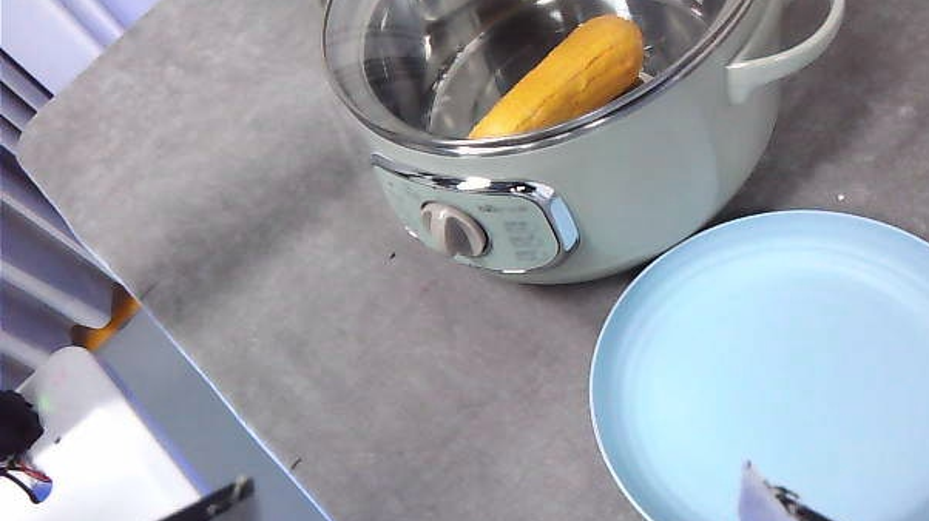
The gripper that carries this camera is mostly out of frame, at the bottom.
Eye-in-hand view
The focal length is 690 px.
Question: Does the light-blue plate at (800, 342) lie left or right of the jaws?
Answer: Right, no doubt.

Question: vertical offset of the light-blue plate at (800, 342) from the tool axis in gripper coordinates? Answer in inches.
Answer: Go 2.0 inches down.

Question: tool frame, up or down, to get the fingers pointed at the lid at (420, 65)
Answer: You'd move up.

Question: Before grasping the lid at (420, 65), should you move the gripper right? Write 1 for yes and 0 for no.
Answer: 0

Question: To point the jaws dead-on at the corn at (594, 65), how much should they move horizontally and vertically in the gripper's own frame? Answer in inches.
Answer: Shift 2.0 inches right and 3.4 inches up.

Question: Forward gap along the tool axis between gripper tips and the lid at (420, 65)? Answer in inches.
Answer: Looks like 14.1 inches.

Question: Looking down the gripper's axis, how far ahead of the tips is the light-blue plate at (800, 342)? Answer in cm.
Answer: The light-blue plate at (800, 342) is 23.4 centimeters ahead.

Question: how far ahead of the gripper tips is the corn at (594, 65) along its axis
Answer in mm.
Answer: About 317 millimeters, forward only.

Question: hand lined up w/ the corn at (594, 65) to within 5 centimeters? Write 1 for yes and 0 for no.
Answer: 0

